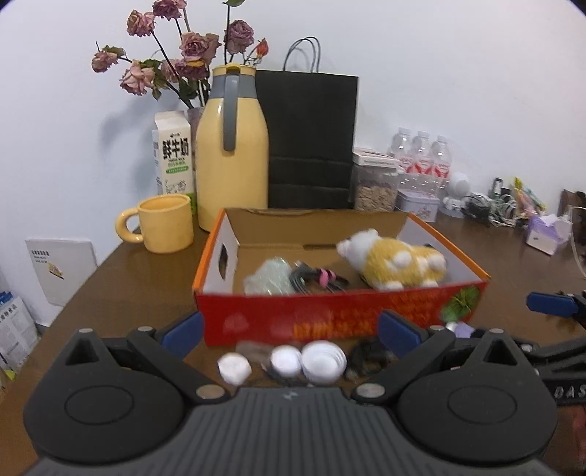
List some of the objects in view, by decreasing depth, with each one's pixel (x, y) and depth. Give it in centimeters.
plastic water bottle: [420, 151], 66.6 cm
plastic water bottle: [399, 147], 66.1 cm
plastic water bottle: [440, 154], 65.9 cm
clear plastic food container: [376, 178], 59.2 cm
black paper bag: [310, 117], 55.1 cm
milk carton: [172, 145], 50.2 cm
dried pink flower: [166, 69], 46.9 cm
red cardboard box: [240, 241], 44.9 cm
yellow thermos jug: [232, 144], 41.4 cm
dried pink flower: [184, 70], 41.1 cm
yellow mug: [166, 221], 40.4 cm
dried pink flower: [239, 35], 39.5 cm
dried pink flower: [102, 60], 38.5 cm
dried pink flower: [195, 47], 38.1 cm
dried pink flower: [135, 80], 38.1 cm
yellow white plush toy: [385, 264], 27.3 cm
white round lid: [285, 360], 23.7 cm

